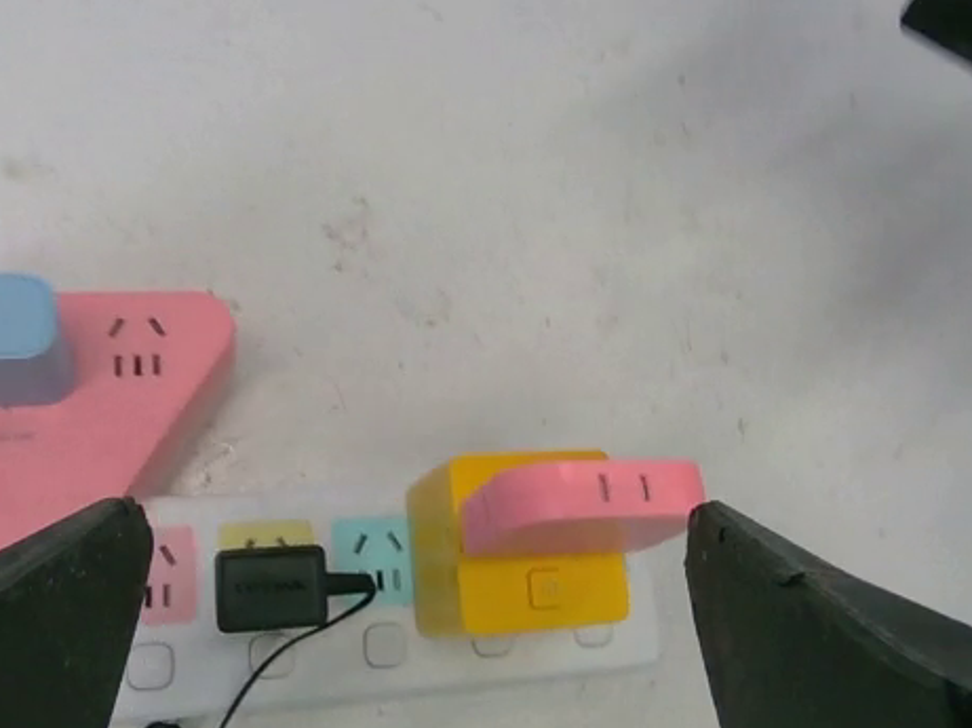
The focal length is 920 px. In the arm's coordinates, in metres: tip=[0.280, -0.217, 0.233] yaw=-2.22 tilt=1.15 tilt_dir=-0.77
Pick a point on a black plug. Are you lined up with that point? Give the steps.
Black plug: pixel (273, 581)
Spot straight below the gripper: (307, 577)
Offset right in the picture ≈ -0.010 m
Offset up in the picture ≈ -0.001 m
Picture right, in the arm's axes = (cos(yaw), sin(yaw)) = (cos(-2.22), sin(-2.22)) = (-0.605, -0.797)
Picture up, in the arm's axes = (-sin(yaw), cos(yaw)) = (0.797, -0.605)
Move = offset right * picture right + offset up * picture up = -0.010 * (-0.605, -0.797) + (-0.001) * (0.797, -0.605) = (0.005, 0.009) m
Target = tip + move = (0.280, -0.217) + (0.005, 0.009) = (0.285, -0.208) m
Length of the move = sqrt(0.005^2 + 0.009^2) = 0.010 m
Lined up (within 0.02 m)? 0.010 < 0.02, so yes
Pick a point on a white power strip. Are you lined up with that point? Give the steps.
White power strip: pixel (365, 659)
Spot straight below the gripper: (307, 577)
Offset right in the picture ≈ 0.029 m
Offset up in the picture ≈ -0.026 m
Picture right, in the arm's axes = (cos(yaw), sin(yaw)) = (cos(-2.22), sin(-2.22)) = (-0.605, -0.797)
Picture up, in the arm's axes = (-sin(yaw), cos(yaw)) = (0.797, -0.605)
Move = offset right * picture right + offset up * picture up = 0.029 * (-0.605, -0.797) + (-0.026) * (0.797, -0.605) = (-0.038, -0.007) m
Target = tip + move = (0.280, -0.217) + (-0.038, -0.007) = (0.242, -0.224) m
Length of the move = sqrt((-0.038)^2 + (-0.007)^2) = 0.039 m
Lined up (within 0.02 m)? 0.039 >= 0.02, so no
